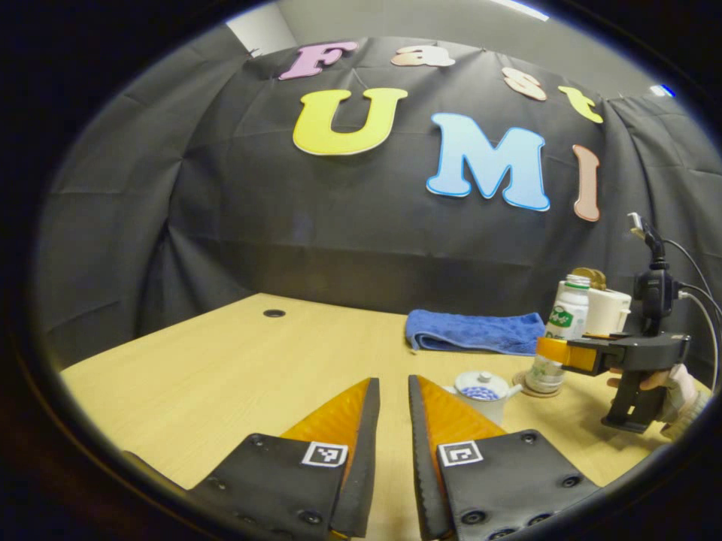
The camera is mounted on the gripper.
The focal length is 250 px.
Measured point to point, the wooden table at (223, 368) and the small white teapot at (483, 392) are 14 inches apart.
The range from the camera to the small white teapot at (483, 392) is 8 inches.
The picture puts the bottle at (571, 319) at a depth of 9 inches.
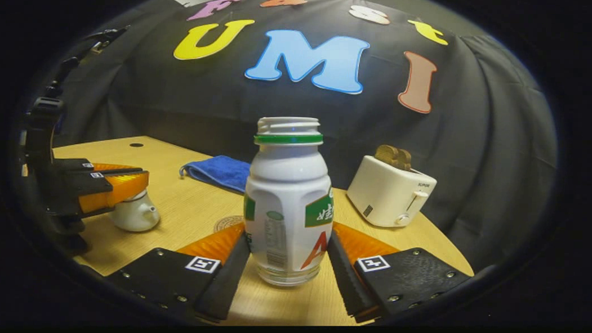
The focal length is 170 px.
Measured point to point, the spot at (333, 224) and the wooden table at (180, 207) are 9 inches apart.
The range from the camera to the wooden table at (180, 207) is 9 inches.
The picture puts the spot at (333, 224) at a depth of 5 inches.
